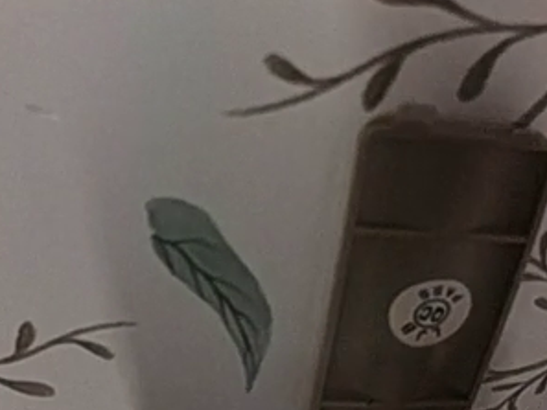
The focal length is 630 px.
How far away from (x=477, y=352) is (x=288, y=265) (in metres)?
0.031

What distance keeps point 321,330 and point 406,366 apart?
0.53 inches

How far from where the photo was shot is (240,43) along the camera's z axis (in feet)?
0.204

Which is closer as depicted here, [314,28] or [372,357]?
[314,28]

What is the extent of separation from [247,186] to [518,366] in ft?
0.165

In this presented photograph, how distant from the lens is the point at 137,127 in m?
0.067

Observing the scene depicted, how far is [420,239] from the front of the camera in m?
0.073

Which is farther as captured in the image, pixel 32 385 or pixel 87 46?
pixel 32 385

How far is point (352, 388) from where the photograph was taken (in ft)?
0.282

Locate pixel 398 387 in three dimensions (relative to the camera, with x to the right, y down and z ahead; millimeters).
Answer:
(18, 26, 86)

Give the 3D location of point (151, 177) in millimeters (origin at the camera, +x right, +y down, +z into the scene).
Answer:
(-14, -3, 70)

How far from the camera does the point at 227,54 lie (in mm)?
63

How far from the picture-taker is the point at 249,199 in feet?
0.235

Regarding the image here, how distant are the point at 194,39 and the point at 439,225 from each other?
35 millimetres

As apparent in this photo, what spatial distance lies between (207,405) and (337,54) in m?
0.054

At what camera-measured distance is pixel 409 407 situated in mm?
88

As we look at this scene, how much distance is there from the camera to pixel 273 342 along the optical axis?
0.083 meters

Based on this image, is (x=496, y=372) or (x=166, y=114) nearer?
(x=166, y=114)

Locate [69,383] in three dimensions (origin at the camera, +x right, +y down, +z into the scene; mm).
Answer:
(-30, 26, 87)

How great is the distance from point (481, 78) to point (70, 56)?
4.4 cm

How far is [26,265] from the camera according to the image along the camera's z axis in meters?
0.076
